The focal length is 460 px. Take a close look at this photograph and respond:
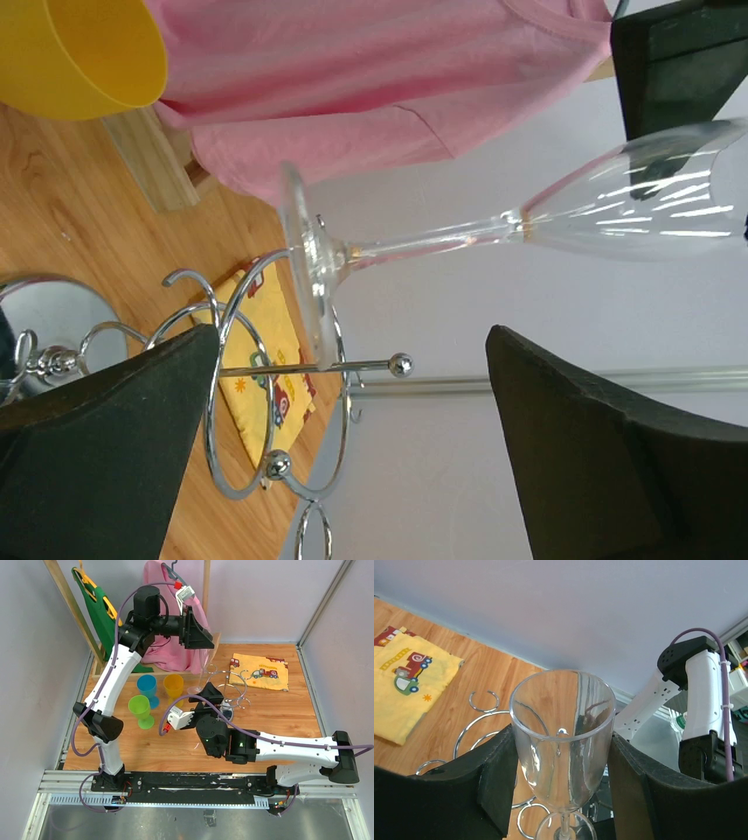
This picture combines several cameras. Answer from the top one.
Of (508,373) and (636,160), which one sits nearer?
(508,373)

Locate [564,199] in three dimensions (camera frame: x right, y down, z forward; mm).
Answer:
(71, -28, 166)

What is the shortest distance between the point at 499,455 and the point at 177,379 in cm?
74.8

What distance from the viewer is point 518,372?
12.1 centimetres

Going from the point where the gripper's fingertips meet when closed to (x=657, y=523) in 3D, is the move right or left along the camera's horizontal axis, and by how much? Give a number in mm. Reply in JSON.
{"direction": "right", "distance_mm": 47}

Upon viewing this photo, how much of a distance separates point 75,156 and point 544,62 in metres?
0.410

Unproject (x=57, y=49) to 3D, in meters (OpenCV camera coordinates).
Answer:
(-0.160, -0.117, 0.230)

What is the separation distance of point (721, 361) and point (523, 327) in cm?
33.1

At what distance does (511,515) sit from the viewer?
0.690 meters

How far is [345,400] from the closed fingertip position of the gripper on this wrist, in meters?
0.806

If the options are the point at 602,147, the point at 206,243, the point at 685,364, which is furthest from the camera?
the point at 685,364

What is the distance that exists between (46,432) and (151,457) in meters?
0.038

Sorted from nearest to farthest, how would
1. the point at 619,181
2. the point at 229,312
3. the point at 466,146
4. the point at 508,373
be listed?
the point at 508,373 < the point at 619,181 < the point at 229,312 < the point at 466,146

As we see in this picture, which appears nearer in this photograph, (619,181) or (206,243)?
(619,181)

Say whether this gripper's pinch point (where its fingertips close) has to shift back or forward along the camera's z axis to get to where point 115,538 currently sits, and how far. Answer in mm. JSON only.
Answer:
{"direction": "back", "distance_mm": 59}

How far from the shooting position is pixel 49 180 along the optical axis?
1.271ft

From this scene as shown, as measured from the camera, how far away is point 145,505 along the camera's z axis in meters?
0.102

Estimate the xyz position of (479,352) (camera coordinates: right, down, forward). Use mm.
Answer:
(208, 145, 868)

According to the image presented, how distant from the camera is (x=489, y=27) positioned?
35.6 cm

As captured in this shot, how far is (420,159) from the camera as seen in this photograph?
0.367 metres

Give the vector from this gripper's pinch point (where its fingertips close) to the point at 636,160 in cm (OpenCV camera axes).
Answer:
(10.5, -6.3, 1.8)

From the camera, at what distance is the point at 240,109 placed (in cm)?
43.3

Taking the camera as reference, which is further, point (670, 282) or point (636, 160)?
point (670, 282)

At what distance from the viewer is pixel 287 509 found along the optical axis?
68.4 cm

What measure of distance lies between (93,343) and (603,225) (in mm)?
402

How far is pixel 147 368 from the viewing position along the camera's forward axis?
103mm

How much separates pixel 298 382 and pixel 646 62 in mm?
663
